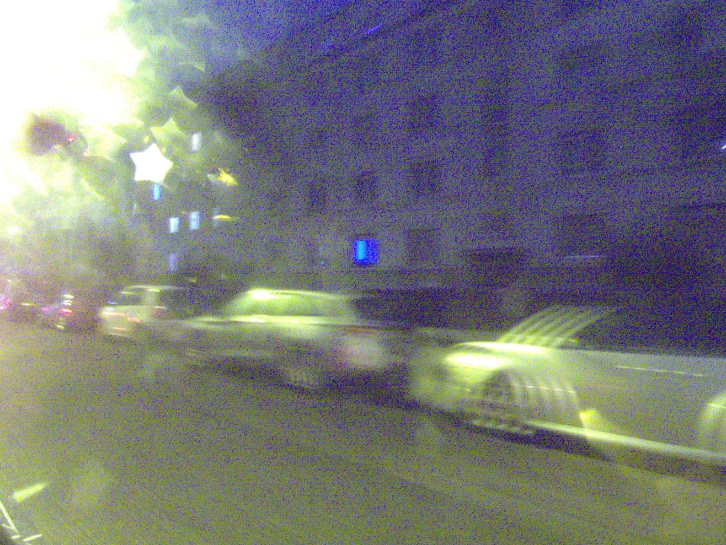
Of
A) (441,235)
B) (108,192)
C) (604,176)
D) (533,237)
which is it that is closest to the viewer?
(604,176)

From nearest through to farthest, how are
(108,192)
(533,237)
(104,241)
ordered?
(533,237)
(108,192)
(104,241)

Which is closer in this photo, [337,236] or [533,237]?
[533,237]

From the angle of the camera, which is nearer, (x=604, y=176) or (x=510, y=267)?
(x=604, y=176)

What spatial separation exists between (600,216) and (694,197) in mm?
2717

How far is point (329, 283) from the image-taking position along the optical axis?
2472 centimetres

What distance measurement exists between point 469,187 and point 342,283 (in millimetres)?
8309

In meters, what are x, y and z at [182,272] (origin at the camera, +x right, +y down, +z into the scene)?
(-13.97, 0.02, 35.16)

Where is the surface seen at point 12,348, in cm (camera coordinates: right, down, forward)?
(-827, 175, 1067)

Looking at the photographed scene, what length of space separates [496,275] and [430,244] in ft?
10.7

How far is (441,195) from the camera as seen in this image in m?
20.4

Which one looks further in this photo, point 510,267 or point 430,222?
point 430,222

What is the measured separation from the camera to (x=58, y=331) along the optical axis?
45.1 feet

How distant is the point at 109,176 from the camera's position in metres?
20.5

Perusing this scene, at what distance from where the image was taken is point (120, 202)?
82.5ft

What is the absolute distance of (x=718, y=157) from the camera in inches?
568

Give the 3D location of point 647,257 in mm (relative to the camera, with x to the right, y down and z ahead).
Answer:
(6675, -335, 10783)

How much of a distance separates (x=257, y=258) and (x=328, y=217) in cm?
659

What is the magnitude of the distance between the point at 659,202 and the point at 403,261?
10.3 meters

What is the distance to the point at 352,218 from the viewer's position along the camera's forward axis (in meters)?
23.8

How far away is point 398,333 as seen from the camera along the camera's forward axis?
6243 mm

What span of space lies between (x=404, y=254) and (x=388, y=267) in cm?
111

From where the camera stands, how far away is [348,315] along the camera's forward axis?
604cm
